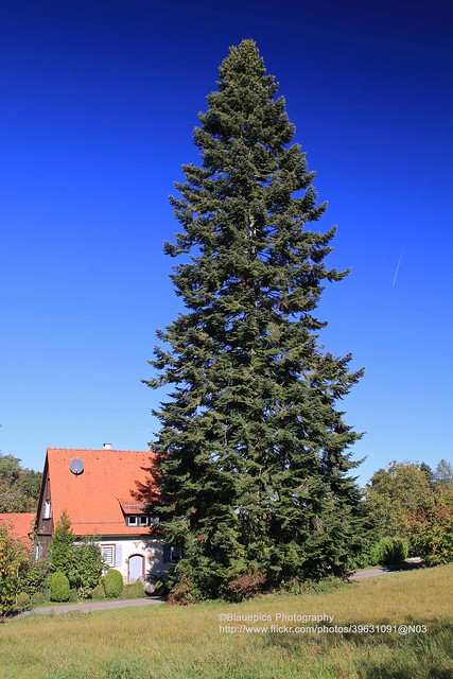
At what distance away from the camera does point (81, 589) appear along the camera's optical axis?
30.5 m

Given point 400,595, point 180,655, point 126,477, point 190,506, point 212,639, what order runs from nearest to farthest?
point 180,655, point 212,639, point 400,595, point 190,506, point 126,477

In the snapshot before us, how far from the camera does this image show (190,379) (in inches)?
945

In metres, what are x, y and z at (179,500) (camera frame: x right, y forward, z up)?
(-1.99, 23.22, -6.84)

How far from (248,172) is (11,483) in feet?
186

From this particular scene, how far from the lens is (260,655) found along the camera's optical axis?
9297mm

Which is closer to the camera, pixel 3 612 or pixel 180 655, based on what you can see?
pixel 180 655

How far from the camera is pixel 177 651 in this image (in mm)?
10516

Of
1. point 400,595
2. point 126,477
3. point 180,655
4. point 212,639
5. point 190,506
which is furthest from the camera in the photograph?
point 126,477

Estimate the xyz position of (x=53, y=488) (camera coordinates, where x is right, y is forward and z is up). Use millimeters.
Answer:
(-11439, 36094, -9860)

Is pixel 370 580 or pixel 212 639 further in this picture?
pixel 370 580

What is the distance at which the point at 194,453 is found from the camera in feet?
74.7

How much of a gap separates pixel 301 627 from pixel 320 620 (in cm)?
101

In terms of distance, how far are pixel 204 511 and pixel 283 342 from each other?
7892 mm

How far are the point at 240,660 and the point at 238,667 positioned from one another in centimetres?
56

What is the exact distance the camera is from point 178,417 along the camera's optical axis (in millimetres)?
23000

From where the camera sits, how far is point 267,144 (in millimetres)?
26000

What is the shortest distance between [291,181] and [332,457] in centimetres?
1251

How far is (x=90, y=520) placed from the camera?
3466 cm

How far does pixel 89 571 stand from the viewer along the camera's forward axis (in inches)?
1219

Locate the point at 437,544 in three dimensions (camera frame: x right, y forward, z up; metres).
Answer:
(12.62, 32.62, -12.27)

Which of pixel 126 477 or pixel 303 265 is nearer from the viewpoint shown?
pixel 303 265

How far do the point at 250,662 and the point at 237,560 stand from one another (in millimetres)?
11745
